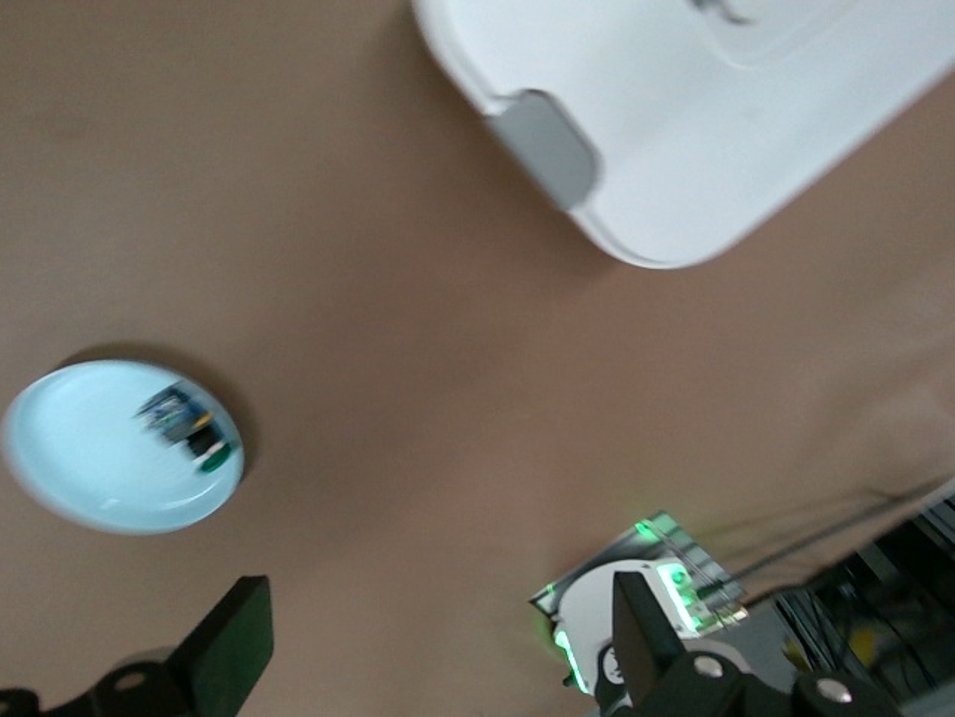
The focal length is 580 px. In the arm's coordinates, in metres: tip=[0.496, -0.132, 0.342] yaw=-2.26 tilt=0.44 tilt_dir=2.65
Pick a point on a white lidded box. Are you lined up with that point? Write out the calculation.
White lidded box: pixel (703, 111)
Going straight down, the gripper lands at: (426, 229)
Gap right in the image ≈ 0.145 m
Gap up in the image ≈ 0.100 m
Image right, in the arm's axes = (cos(yaw), sin(yaw)) = (cos(-2.26), sin(-2.26)) = (-0.636, -0.772)
Image up, in the arm's axes = (-sin(yaw), cos(yaw)) = (0.772, -0.636)
Move = gap right × image right + gap up × image up = 0.145 × (-0.636, -0.772) + 0.100 × (0.772, -0.636) = (-0.015, -0.176) m
Target = tip + move = (0.496, -0.132) + (-0.015, -0.176) = (0.481, -0.308) m
Distance to move = √((-0.015)² + (-0.176)²) = 0.177 m
Lined up (within 0.02 m)? 0.177 ≥ 0.02, so no
